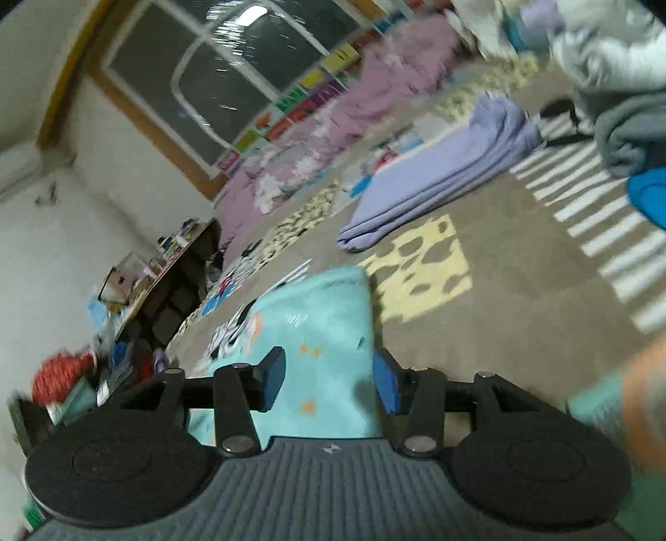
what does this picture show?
a black two-fingered gripper is over a patterned bed or mat with folded cloths and laundry on it, in a room with a window.

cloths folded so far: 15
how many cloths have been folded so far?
15 cloths

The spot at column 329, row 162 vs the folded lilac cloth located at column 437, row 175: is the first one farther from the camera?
Yes

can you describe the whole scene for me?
the view is tilted, with a black gripper at the bottom in front of a folded aqua cloth on a patterned surface. other folded fabrics lie further back, along with a purple floral cover near a wood-framed window. a cluttered dark desk stands against the pale wall on the left.

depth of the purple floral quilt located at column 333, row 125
1.21 meters

